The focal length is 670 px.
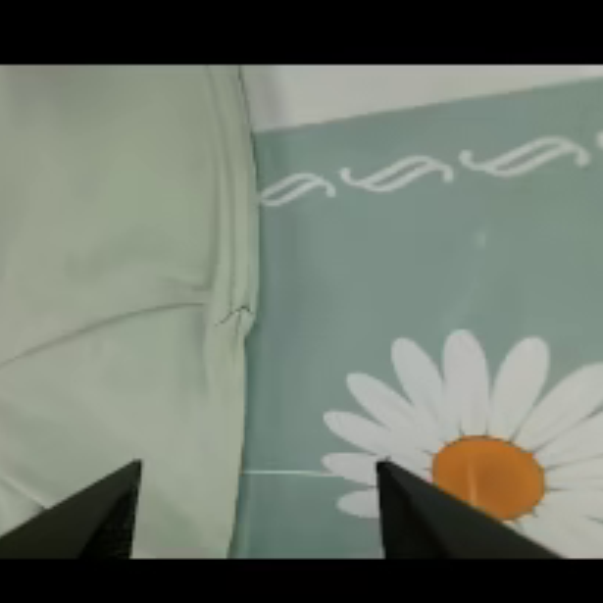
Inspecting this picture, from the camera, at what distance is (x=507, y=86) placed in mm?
216

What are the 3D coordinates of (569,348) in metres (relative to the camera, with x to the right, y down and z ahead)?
(0.093, 0.017, 0.241)

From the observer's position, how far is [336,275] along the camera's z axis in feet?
0.83

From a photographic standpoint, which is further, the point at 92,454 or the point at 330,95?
the point at 92,454

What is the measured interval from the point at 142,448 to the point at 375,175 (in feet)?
0.54

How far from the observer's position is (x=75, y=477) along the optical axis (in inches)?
12.48

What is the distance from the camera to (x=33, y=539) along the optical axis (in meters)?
0.13

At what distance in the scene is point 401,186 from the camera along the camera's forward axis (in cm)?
23.4

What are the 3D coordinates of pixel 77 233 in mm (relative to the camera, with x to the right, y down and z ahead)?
(-91, -28, 271)

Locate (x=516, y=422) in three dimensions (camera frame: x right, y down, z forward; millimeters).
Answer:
(80, 45, 255)

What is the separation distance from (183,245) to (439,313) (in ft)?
0.33

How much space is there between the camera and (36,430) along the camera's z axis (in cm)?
31.6

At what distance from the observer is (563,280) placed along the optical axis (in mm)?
234

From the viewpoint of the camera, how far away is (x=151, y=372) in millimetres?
289

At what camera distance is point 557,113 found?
0.708 ft

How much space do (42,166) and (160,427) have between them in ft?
0.40

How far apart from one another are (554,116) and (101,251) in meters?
0.17

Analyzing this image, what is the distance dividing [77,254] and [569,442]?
205mm

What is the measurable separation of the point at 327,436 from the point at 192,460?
6.6cm
